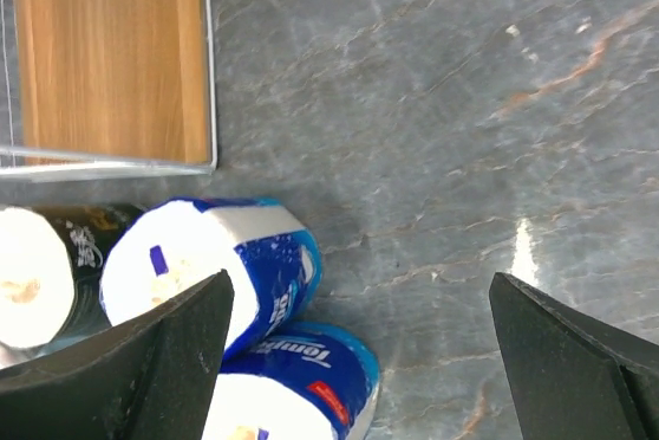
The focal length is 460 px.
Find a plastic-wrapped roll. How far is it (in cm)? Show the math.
Position in the image: (52, 250)
Endpoints: (66, 207), (66, 337)
Span in pixels = 337 - 207 = 130 px
Physical span: about 9.1 cm
Depth = focal length * physical span / span in pixels = 460 * 9.1 / 130 = 32.2 cm
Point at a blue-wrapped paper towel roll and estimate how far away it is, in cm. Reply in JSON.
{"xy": [186, 240], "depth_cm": 27.1}
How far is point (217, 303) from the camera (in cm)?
13.6
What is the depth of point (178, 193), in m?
0.40
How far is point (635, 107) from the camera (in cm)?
31.3
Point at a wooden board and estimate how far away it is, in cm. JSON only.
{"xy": [110, 4], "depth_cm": 39.0}
